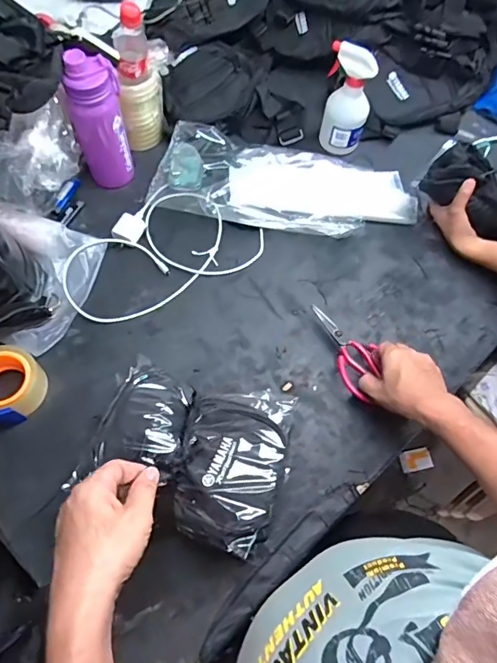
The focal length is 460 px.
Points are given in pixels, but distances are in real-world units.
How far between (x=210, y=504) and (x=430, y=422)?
277mm

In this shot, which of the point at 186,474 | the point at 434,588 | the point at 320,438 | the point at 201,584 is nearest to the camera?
the point at 434,588

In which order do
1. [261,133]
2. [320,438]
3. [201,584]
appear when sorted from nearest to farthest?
[201,584] → [320,438] → [261,133]

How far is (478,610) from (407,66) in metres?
0.963

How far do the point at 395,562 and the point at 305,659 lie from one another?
99 millimetres

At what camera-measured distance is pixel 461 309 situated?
0.774m

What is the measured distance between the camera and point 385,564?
0.344 metres

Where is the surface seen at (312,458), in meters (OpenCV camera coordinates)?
(0.093, 0.183, 0.661)

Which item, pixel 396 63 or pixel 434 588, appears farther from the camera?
pixel 396 63

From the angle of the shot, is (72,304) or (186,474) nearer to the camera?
(186,474)

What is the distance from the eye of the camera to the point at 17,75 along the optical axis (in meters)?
0.595

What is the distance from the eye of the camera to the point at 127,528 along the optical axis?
1.242 feet

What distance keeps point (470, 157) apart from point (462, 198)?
75 millimetres

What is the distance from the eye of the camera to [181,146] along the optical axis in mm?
851

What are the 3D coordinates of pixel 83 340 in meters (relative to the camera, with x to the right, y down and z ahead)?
(-0.258, 0.015, 0.713)

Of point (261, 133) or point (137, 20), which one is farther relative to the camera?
point (261, 133)

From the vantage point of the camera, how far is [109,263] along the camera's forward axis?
76.2 cm

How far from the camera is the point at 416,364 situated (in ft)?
2.003

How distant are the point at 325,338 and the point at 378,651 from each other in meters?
0.514

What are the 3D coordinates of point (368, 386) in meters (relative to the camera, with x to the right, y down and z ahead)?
(0.170, 0.078, 0.649)

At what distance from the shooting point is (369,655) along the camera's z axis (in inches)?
10.69

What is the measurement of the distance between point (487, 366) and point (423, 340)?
0.271 meters

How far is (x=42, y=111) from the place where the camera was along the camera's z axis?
670 mm
